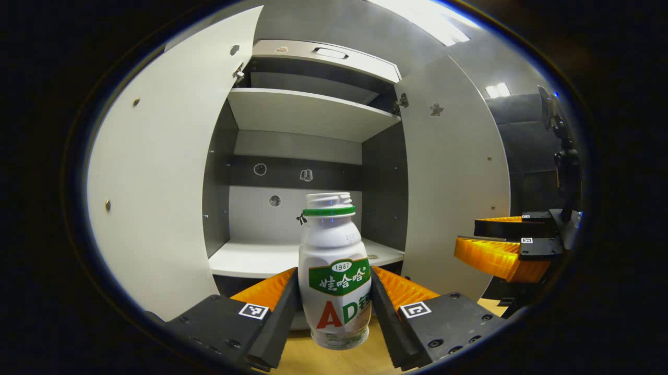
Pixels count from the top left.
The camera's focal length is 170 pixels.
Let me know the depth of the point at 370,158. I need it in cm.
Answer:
Maybe 61.5 centimeters.
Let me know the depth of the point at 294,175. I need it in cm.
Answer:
Maybe 57.2 centimeters.
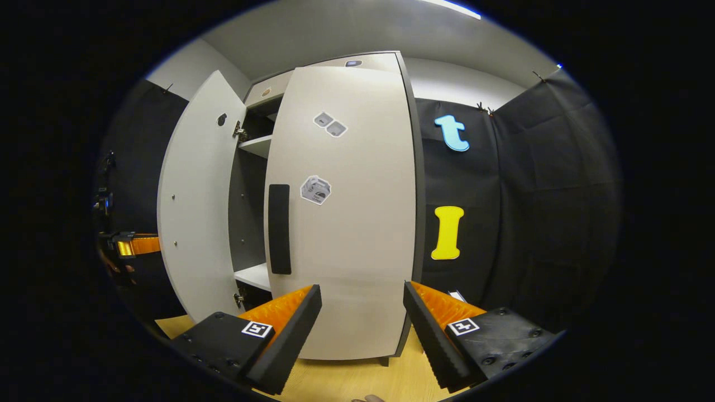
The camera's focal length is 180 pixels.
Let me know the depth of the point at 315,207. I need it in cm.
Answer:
Maybe 31.7 centimeters.
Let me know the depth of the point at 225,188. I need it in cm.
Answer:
Maybe 39.9 centimeters.
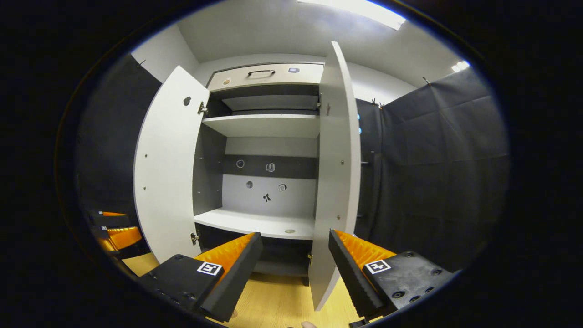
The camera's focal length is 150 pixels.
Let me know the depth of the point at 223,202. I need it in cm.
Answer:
Maybe 67.7 centimeters.
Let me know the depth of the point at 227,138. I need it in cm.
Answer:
Maybe 70.2 centimeters.
